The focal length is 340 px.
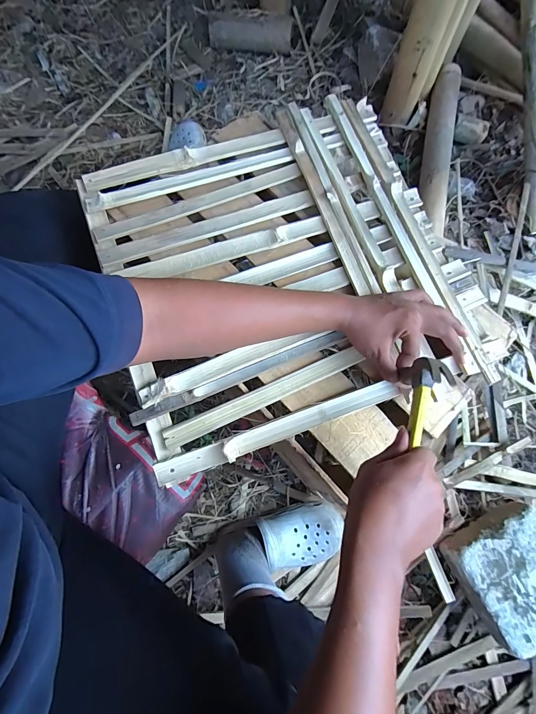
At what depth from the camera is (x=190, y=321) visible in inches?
14.04

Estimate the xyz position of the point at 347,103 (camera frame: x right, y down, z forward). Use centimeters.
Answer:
(13.6, -43.6, 58.6)

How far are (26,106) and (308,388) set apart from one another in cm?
122.5

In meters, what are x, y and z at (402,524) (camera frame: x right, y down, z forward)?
(0.121, 0.150, 0.306)

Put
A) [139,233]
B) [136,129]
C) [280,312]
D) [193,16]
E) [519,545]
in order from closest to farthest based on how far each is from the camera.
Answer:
1. [280,312]
2. [139,233]
3. [519,545]
4. [136,129]
5. [193,16]

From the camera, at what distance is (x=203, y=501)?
76.3 cm

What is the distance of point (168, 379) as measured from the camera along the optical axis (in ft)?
1.509

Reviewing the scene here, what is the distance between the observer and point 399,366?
44.2cm

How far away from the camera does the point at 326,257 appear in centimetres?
52.3

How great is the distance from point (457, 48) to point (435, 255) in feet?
2.886

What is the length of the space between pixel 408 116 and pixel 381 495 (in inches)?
43.36

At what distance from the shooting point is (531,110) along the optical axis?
2.900 ft

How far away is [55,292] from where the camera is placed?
0.270m

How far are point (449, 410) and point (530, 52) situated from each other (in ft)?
3.358

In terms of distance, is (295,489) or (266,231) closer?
(266,231)

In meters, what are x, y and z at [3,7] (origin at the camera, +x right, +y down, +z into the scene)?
(-0.840, -1.111, 1.081)

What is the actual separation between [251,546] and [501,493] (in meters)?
0.562

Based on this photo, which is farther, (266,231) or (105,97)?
(105,97)

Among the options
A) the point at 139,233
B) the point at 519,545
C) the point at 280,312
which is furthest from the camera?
the point at 519,545

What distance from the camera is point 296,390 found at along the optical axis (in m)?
0.468

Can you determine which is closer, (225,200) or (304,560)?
(225,200)

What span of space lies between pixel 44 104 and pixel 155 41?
0.429 metres

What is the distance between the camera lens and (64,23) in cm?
110.7
